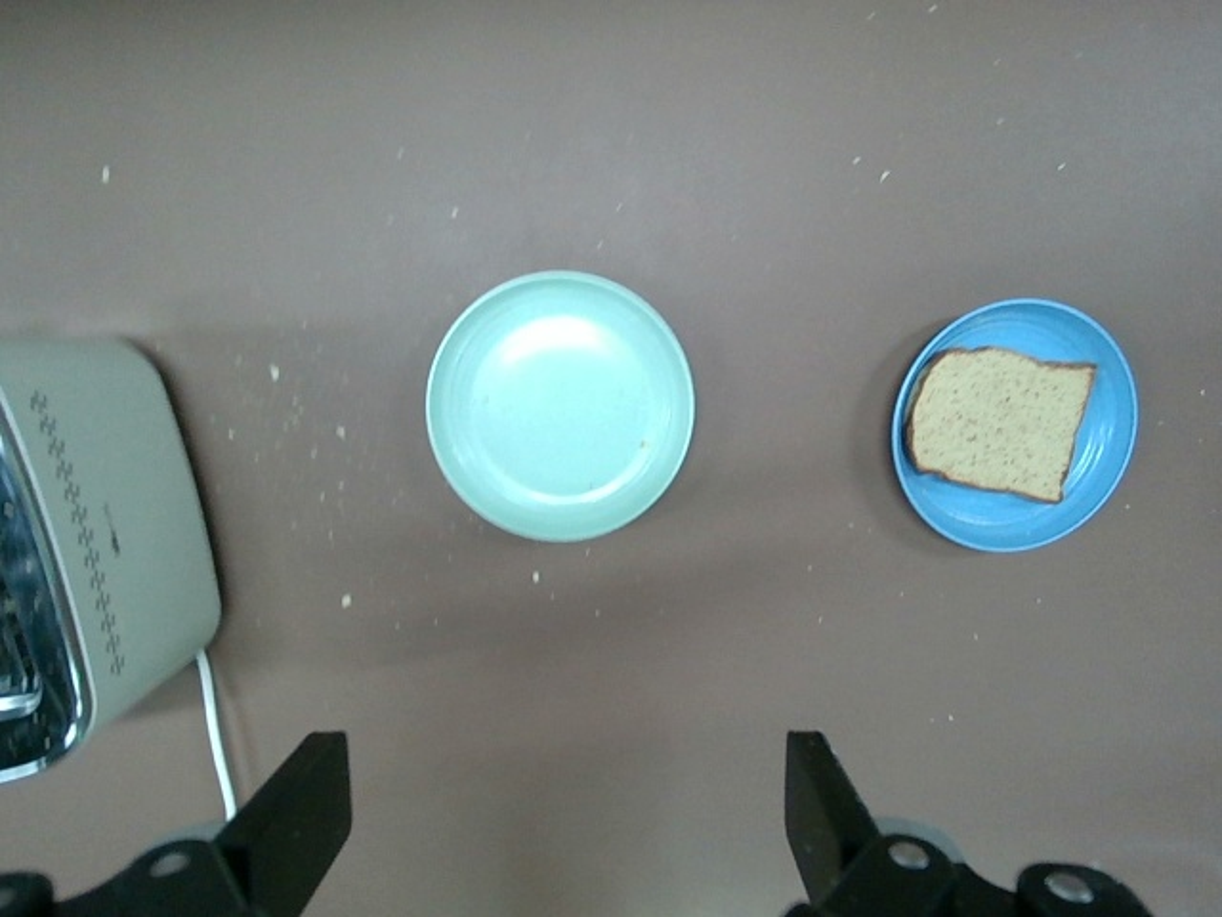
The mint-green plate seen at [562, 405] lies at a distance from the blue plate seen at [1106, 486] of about 434 mm.
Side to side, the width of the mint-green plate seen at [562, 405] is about 202 mm.
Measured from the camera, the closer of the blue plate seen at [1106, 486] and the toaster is the toaster.
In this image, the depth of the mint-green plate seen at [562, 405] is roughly 567 mm.
